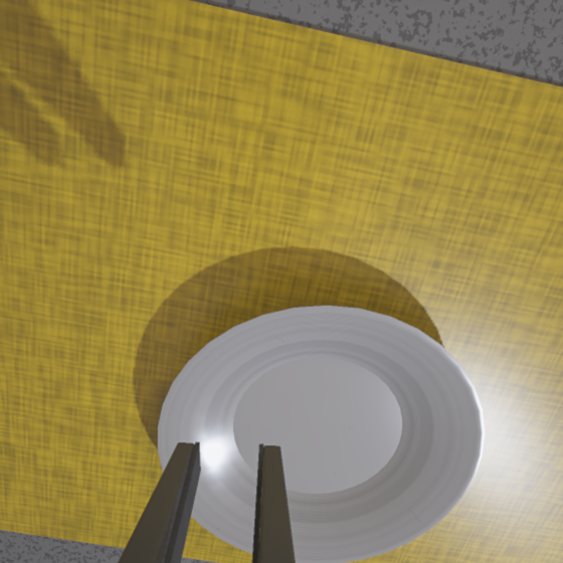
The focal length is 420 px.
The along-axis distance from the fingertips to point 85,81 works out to 7.8 cm.
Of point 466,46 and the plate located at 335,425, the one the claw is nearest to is the plate.
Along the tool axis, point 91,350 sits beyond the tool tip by 7.6 cm.
